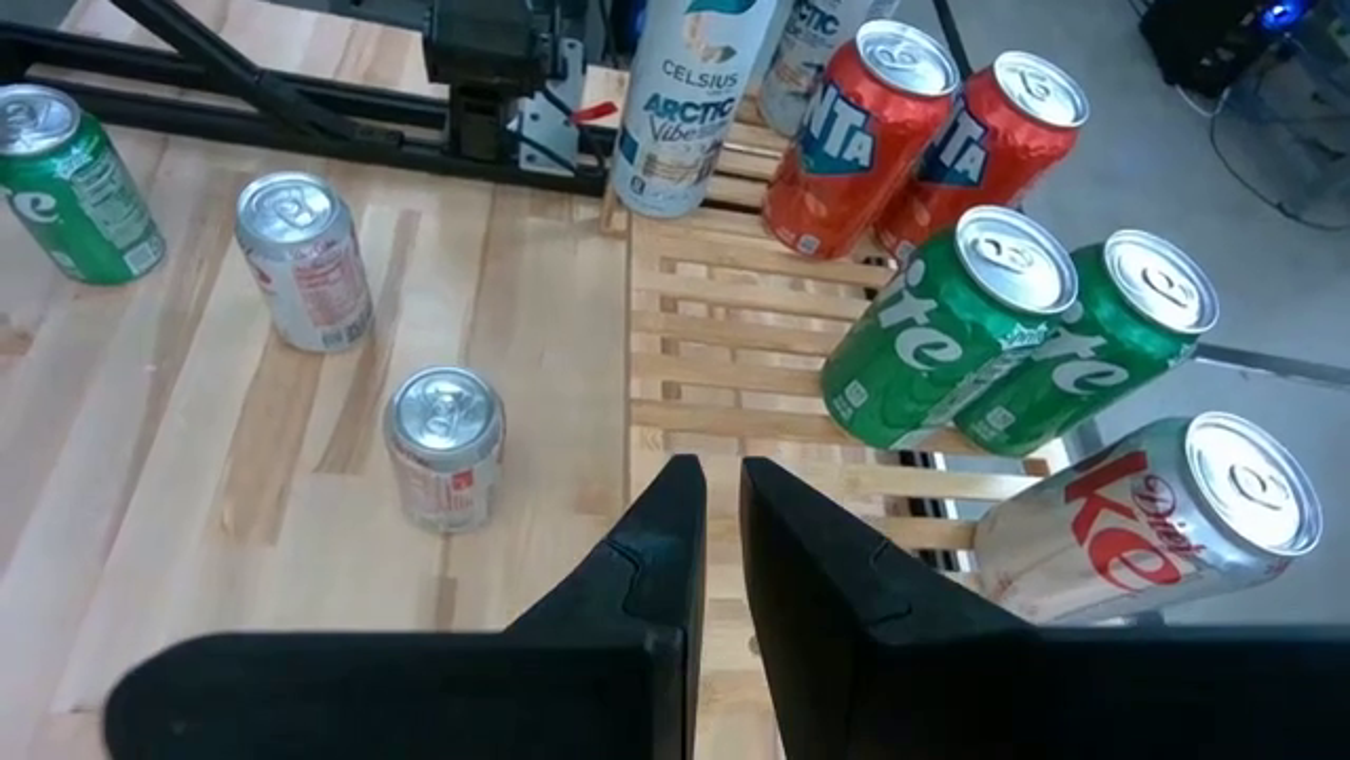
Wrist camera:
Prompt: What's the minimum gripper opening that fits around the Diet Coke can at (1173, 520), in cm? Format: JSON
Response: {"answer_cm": 6.5}

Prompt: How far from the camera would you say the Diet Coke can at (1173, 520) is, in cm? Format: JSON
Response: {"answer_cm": 23.9}

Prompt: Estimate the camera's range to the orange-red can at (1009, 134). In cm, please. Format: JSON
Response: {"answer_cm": 33.9}

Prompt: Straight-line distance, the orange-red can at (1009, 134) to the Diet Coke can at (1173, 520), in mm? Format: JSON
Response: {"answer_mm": 198}

